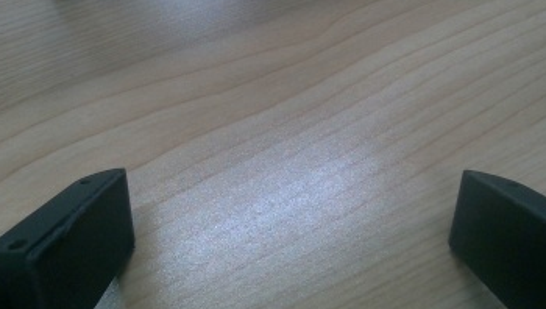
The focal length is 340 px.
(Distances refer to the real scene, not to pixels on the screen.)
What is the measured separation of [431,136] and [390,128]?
1.4 centimetres

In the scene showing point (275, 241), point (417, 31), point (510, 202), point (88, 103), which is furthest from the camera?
point (417, 31)

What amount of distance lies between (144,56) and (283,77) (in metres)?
0.055

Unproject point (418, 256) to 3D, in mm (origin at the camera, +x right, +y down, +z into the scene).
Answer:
(42, 30, 99)

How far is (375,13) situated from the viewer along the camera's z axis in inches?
5.72

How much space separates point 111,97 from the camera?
0.121 metres

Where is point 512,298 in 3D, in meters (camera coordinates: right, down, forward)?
(0.050, 0.030, 0.072)

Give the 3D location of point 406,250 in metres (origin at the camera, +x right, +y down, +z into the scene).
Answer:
(0.039, 0.028, 0.100)

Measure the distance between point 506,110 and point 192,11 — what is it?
0.127 m

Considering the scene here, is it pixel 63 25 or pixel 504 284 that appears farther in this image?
pixel 63 25

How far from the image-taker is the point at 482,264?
0.259ft

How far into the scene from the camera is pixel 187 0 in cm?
14.6

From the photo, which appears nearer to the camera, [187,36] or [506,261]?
[506,261]

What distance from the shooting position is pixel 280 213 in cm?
10.4

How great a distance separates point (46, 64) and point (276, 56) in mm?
89

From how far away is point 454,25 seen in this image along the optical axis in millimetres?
143

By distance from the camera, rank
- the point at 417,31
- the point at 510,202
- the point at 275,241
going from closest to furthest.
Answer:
1. the point at 510,202
2. the point at 275,241
3. the point at 417,31

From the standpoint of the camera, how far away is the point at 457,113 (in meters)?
0.123

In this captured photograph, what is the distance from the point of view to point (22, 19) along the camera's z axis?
5.44 inches

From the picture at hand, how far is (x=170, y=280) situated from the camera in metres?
0.093

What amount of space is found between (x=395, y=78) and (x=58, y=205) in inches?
4.55

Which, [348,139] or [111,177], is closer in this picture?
[111,177]

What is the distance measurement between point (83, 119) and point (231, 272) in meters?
0.075
